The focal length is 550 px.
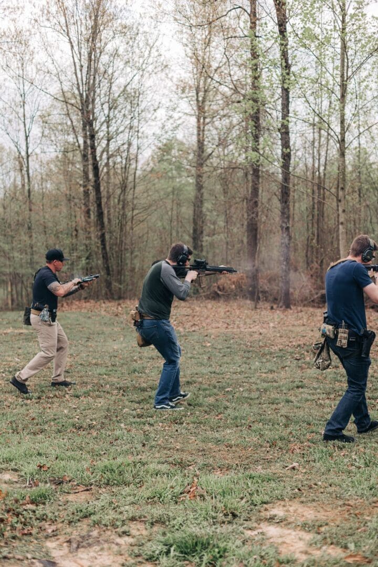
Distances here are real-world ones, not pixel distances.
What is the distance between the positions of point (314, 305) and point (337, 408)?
1826cm

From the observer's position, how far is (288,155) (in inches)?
859

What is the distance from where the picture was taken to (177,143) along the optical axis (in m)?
28.4

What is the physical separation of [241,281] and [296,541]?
24880mm

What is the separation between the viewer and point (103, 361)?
1190 centimetres

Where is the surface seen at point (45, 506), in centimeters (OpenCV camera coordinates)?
(-117, 183, 446)

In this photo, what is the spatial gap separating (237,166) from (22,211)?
1176 cm

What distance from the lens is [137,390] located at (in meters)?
9.13

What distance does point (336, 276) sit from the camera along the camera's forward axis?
6.03 m

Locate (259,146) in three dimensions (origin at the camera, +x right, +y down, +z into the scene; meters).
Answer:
(2.06, -4.03, 16.02)

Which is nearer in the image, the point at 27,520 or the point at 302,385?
the point at 27,520

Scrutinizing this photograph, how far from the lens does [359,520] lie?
3955 millimetres

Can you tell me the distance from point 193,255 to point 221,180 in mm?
4463

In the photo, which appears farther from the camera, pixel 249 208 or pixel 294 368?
pixel 249 208

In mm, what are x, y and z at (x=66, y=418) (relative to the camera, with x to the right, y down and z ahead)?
(-1662, 1833, 7402)

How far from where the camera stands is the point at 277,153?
1800 centimetres

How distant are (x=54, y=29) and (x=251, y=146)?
1482 cm

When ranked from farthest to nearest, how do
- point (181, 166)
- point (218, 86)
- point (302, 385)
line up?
point (181, 166) > point (218, 86) > point (302, 385)

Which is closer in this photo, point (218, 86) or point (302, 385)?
point (302, 385)

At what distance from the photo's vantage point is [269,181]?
26.0 meters

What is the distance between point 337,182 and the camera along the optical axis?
2384 centimetres

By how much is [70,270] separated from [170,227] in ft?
31.1

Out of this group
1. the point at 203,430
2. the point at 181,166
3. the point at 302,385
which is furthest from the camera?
the point at 181,166
